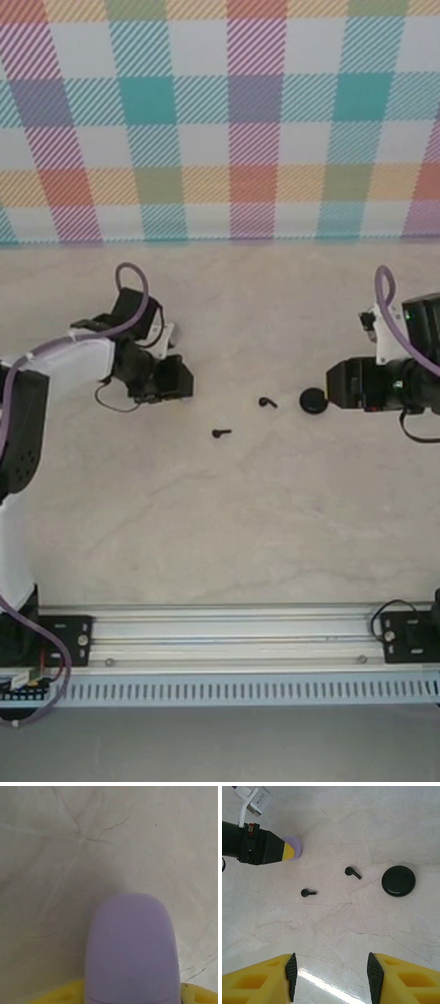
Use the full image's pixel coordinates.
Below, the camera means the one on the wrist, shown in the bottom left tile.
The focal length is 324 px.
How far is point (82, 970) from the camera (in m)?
0.10
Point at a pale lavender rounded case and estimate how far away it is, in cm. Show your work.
Location: (131, 945)
Endpoints: (84, 985), (180, 985)
Apparent size = 180 - 84 = 96 px
Real size ≈ 1.9 cm
Depth = focal length · real size / apparent size = 324 · 1.9 / 96 = 6.4 cm
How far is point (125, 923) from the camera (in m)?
0.07
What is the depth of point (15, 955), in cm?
9.1
